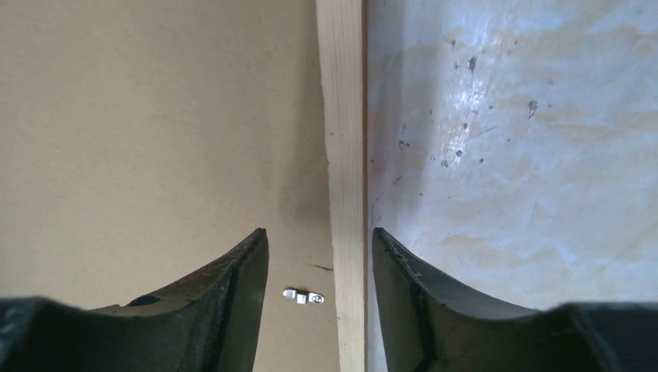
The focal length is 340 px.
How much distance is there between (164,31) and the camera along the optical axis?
0.136 m

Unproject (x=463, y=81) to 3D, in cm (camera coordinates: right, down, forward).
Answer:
(5.2, -4.1, 12.9)

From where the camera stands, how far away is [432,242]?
0.171 meters

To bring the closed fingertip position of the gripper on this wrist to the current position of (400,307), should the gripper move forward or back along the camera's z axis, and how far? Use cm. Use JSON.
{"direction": "back", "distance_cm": 5.7}

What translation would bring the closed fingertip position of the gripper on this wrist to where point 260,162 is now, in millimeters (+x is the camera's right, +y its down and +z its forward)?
(-28, -33, 7)

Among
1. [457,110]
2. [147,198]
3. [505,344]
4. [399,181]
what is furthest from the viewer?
[147,198]

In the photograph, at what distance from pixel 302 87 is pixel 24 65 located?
13.4 cm

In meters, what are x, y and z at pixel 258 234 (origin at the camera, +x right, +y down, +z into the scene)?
(-0.028, 0.018, 0.132)

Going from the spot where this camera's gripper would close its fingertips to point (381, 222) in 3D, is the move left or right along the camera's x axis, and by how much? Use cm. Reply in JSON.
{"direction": "right", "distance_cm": 3.0}

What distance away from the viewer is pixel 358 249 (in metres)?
0.163

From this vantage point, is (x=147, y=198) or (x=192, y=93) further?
(x=147, y=198)

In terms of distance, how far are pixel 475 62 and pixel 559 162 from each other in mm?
56

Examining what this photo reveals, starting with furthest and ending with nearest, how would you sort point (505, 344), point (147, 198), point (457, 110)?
point (147, 198) > point (457, 110) > point (505, 344)

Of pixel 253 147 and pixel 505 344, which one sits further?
pixel 253 147

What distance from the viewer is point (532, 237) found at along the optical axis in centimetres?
15.8

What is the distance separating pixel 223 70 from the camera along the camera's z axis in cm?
13.9

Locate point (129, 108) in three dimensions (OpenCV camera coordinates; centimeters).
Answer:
(-9.3, -3.7, 15.5)

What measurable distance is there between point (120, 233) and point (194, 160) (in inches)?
3.10

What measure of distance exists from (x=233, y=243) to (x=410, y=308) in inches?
4.91

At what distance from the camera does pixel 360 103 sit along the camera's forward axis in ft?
0.425

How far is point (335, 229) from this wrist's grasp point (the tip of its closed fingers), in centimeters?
1.2

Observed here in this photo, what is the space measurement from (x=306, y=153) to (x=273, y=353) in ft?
0.507

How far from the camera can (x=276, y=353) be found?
0.751 ft

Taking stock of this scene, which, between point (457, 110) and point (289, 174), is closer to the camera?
point (457, 110)

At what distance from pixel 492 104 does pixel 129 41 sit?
0.500 feet

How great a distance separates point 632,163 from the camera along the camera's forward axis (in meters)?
0.133

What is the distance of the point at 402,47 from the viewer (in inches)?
5.02
